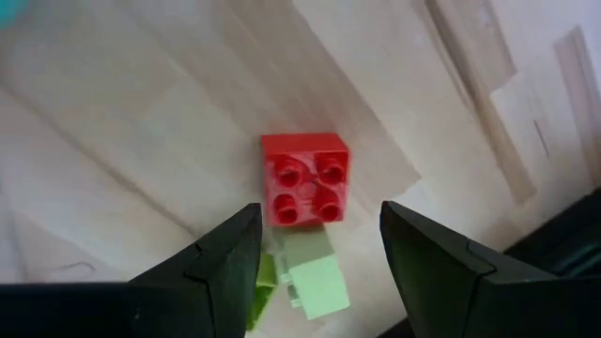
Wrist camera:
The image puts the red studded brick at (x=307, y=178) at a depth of 11 cm.
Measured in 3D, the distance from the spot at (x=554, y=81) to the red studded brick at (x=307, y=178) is 12 cm.
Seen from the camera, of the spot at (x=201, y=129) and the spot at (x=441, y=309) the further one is the spot at (x=201, y=129).
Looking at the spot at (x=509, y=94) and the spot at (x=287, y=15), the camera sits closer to the spot at (x=287, y=15).
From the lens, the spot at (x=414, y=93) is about 13 cm away.
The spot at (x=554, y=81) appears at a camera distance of 13 cm.
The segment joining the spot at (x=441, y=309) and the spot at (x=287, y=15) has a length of 10 cm.
